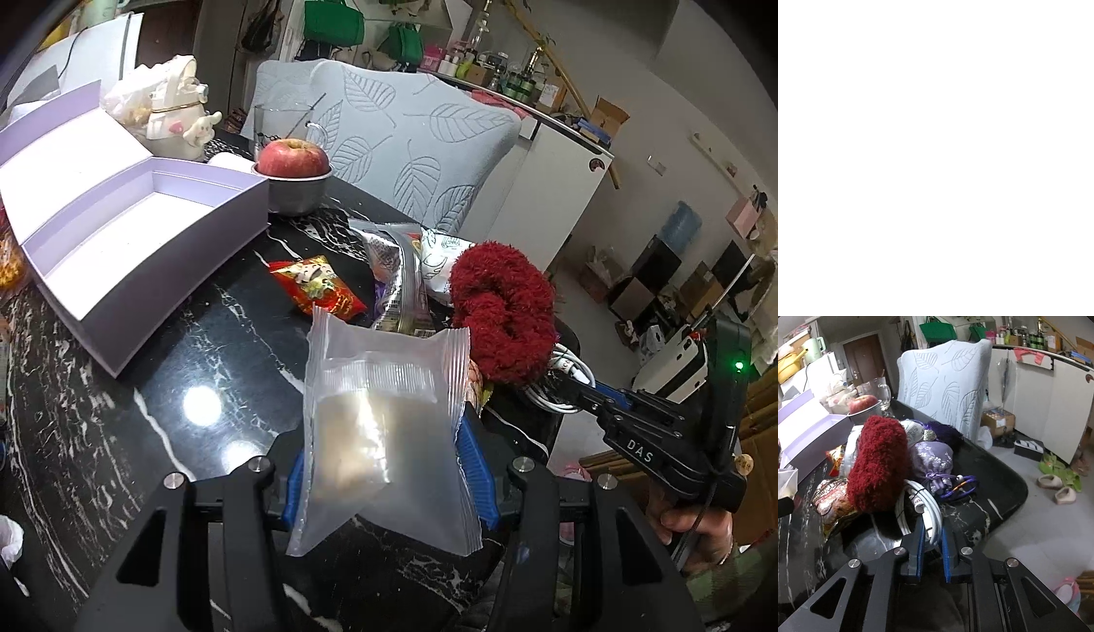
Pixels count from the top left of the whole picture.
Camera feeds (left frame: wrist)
**Question:** Which sits closer to the camera, the frosted plastic packet @ (383, 428) or the black marble table @ (203, 341), in this frame?
**Answer:** The frosted plastic packet

**Question:** Where along the depth axis is point (512, 226), counting from the camera in mm?
**Answer:** 1467 millimetres

**Question:** Which is the more distant of the metal bowl @ (295, 196) and point (359, 478)?
**Answer:** The metal bowl @ (295, 196)

**Question:** Range to point (537, 349) in mm?
**Answer:** 181 millimetres

**Question:** Need to know the nearer one: point (448, 479) or point (592, 308).
**Answer:** Point (448, 479)

